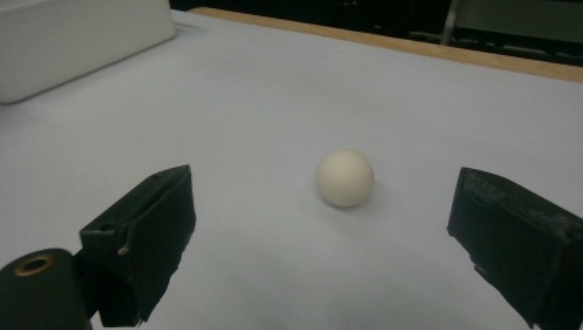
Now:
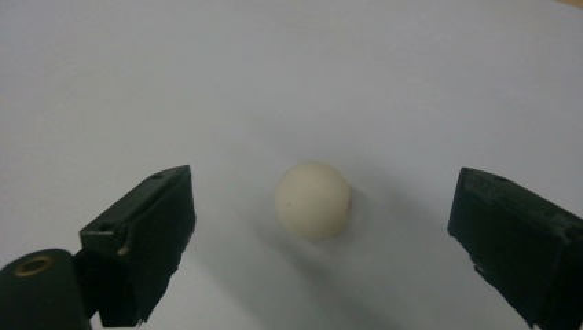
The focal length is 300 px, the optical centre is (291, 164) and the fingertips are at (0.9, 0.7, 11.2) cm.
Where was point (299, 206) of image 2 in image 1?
[338, 174]
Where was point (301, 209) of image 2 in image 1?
[340, 176]
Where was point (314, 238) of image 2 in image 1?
[343, 205]
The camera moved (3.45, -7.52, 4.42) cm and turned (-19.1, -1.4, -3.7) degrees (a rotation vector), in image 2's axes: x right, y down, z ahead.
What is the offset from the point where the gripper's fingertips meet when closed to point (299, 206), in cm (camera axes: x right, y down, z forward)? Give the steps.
Match in image 1: (338, 174)
Lens distortion: small
Without the rotation = (338, 174) rotated by (19.1, 1.4, 3.7) degrees = (350, 75)
Disparity in y = 75 − 206 = -131 px
Pixels from centre = 75 − 164 = -89 px
Depth = (focal length × move down − pixels from centre × move ahead) ÷ disparity = (300 × (-7.52) − (-89) × 4.42) ÷ (-131) = (-2256 − (-393.38)) ÷ (-131) = -1862.62 ÷ (-131) = 14.2 cm
Right of the camera = (x − centre x) × depth ÷ focal length = (299 − 291) × 14.2 ÷ 300 = 0.4 cm
Down from the camera = (y − centre y) × depth ÷ focal length = (206 − 164) × 14.2 ÷ 300 = 2.0 cm
Offset = (right, down, depth) − fingertips = (0.4, 2.0, 14.2) − (0.9, 0.7, 11.2) = (-0.5, 1.3, 3.0) cm
Is that point where the fingertips would close? no
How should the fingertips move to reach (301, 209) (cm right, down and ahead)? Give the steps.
Match in image 1: (340, 176)
Lens distortion: small
Without the rotation = (340, 176) rotated by (19.1, 1.4, 3.7) degrees = (352, 77)
Disparity in y = 77 − 209 = -132 px
Pixels from centre = 77 − 164 = -87 px
Depth = (focal length × move down − pixels from centre × move ahead) ÷ disparity = (300 × (-7.52) − (-87) × 4.42) ÷ (-132) = (-2256 − (-384.54)) ÷ (-132) = -1871.46 ÷ (-132) = 14.2 cm
Right of the camera = (x − centre x) × depth ÷ focal length = (301 − 291) × 14.2 ÷ 300 = 0.5 cm
Down from the camera = (y − centre y) × depth ÷ focal length = (209 − 164) × 14.2 ÷ 300 = 2.1 cm
Offset = (right, down, depth) − fingertips = (0.5, 2.1, 14.2) − (0.9, 0.7, 11.2) = (-0.4, 1.4, 3.0) cm
Is that point where the fingertips would close? no
